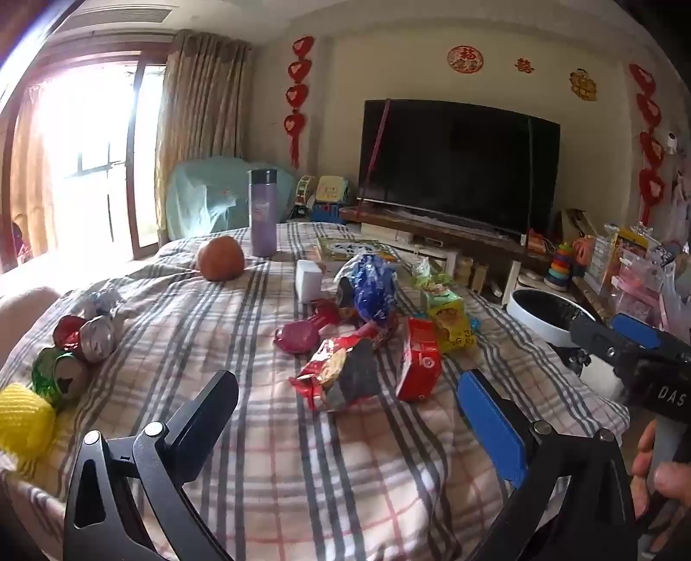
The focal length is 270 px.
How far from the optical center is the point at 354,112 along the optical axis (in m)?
1.661

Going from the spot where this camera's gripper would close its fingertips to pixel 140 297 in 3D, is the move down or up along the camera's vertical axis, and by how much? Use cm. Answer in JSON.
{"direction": "up", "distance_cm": 3.5}

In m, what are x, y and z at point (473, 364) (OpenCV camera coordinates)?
(0.152, 0.082, 0.295)

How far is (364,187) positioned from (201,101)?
181.3cm

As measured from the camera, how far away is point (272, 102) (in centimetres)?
196.0

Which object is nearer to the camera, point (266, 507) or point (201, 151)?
point (266, 507)

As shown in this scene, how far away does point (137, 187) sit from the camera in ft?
5.424

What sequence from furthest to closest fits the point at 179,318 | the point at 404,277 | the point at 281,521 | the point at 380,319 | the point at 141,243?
the point at 141,243, the point at 404,277, the point at 179,318, the point at 380,319, the point at 281,521

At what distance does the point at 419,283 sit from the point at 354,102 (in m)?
1.836

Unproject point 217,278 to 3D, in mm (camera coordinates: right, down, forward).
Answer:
(-249, -35, 458)

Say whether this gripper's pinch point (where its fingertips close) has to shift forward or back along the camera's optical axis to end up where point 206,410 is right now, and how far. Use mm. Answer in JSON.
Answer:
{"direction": "back", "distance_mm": 54}

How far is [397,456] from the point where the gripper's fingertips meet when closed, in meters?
0.114

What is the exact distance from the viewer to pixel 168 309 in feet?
1.140

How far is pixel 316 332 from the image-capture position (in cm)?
32.9

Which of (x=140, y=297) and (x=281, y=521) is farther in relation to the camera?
(x=140, y=297)

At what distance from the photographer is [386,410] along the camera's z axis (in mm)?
231

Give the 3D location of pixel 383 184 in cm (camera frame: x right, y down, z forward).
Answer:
(21.8, -72.9, 161.5)

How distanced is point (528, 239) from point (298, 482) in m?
1.413

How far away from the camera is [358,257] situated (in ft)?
1.488

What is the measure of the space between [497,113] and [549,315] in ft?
4.116

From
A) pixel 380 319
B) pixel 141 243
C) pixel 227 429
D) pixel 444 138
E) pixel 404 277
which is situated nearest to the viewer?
pixel 227 429

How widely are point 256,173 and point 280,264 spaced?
0.214m

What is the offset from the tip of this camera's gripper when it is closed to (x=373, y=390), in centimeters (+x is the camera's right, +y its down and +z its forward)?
(1.9, 3.9, 7.0)

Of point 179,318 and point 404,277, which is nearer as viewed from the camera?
point 179,318

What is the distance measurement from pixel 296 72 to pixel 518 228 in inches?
79.80

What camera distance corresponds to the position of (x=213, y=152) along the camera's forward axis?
206.3 centimetres

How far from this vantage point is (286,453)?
180 millimetres
